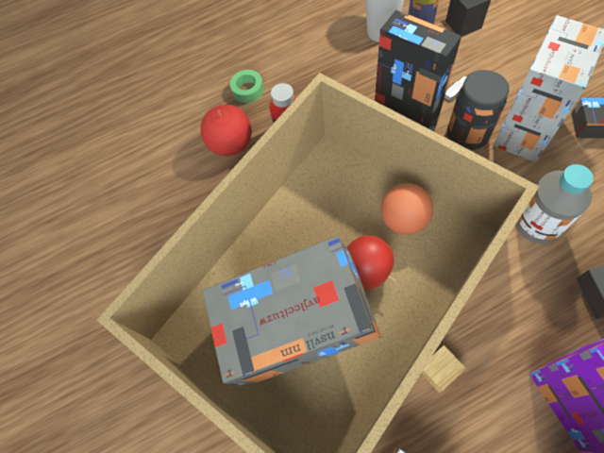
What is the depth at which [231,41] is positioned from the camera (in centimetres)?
81.9

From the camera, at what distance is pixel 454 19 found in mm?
770

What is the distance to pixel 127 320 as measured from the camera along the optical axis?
0.54 metres

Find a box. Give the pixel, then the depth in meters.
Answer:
(551, 87), 0.553 meters

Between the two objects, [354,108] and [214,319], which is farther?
[354,108]

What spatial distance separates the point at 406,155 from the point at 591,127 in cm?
26.9

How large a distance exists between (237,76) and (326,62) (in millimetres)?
147

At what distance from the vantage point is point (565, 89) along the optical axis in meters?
0.55

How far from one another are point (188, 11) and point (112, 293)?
0.53 metres

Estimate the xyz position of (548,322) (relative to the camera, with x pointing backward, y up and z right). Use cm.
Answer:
(-58.0, -11.7, 30.0)

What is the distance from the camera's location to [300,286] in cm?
49.7

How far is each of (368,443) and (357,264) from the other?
200mm

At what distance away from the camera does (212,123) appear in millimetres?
666

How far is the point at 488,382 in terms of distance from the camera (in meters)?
0.56

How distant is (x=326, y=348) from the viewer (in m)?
0.49

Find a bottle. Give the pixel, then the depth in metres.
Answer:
[556,204], 0.544 metres

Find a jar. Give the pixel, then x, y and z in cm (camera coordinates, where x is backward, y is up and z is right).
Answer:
[478,109], at (-60.6, 14.9, 22.4)

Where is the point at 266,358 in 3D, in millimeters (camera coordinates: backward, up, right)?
(-482, -133, -36)

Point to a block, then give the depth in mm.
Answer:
(442, 369), 546 mm

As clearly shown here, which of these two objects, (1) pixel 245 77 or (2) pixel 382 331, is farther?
(1) pixel 245 77

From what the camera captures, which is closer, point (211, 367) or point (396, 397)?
point (396, 397)
